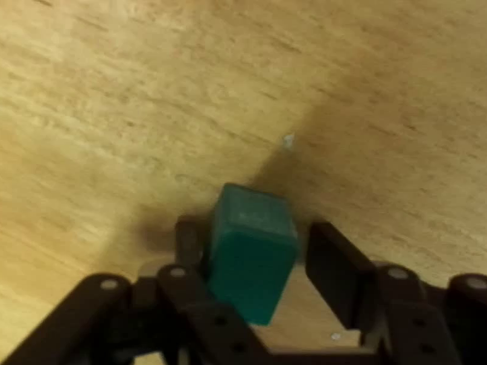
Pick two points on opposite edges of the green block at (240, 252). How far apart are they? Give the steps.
Actual size ≈ 2.8 cm
Edge pixels: (211, 244), (292, 267)
Size in the image = √((292 - 211)² + (267 - 244)²) = 84 px
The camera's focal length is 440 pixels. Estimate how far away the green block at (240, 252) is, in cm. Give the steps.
Distance from the camera = focal length × actual size / size in the image = 440 × 2.8 / 84 = 14.7 cm
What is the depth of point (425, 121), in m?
0.15
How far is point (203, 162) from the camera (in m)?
0.16
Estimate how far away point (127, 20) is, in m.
0.14
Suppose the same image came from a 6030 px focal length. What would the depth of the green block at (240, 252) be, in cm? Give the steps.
Distance from the camera = focal length × actual size / size in the image = 6030 × 2.8 / 84 = 201.0 cm
